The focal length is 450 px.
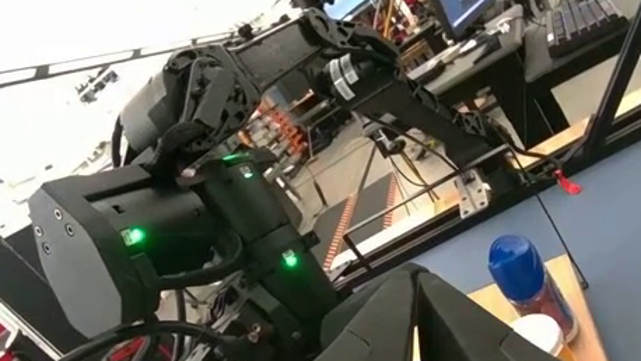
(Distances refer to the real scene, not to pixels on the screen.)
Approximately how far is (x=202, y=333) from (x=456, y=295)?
0.662 ft

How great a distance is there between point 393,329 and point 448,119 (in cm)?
53.5

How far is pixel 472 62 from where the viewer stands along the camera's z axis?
111.2 cm

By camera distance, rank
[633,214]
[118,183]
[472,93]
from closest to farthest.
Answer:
[118,183], [633,214], [472,93]

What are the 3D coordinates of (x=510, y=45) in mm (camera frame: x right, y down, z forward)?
(441, -315, 1030)

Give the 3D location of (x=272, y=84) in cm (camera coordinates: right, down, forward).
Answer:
(-3.6, -7.3, 35.9)

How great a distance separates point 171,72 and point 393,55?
0.833ft

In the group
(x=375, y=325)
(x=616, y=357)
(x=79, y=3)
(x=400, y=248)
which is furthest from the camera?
(x=79, y=3)

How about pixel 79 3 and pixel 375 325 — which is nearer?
pixel 375 325

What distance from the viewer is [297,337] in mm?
264

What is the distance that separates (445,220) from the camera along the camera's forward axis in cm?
77.7

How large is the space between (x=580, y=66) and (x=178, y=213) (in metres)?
0.981

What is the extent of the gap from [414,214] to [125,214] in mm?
676

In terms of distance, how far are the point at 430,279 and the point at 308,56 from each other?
33.3 cm

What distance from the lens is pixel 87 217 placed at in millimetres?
234

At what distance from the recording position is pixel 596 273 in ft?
1.526

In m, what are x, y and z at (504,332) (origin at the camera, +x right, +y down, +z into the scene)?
(0.030, 0.024, 0.068)

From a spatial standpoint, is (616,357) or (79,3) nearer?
(616,357)

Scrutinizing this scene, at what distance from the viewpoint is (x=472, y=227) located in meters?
0.727

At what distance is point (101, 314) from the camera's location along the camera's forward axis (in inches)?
9.22

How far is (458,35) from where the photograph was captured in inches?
37.25

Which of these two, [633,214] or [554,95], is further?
[554,95]

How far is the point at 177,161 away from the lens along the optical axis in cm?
28.7
